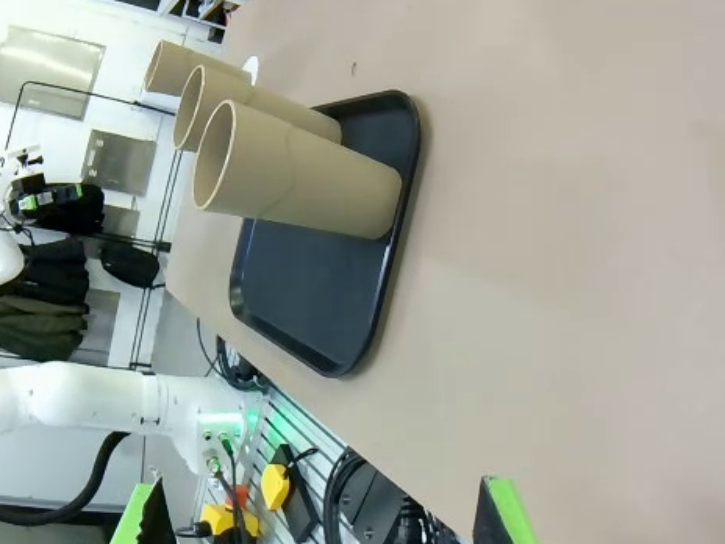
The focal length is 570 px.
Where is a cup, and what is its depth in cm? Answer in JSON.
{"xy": [263, 168], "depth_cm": 38.8}
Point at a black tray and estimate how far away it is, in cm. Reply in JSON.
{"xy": [308, 286], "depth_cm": 58.9}
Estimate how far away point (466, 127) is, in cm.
40.2
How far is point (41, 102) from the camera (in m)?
3.62
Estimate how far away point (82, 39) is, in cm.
361.9
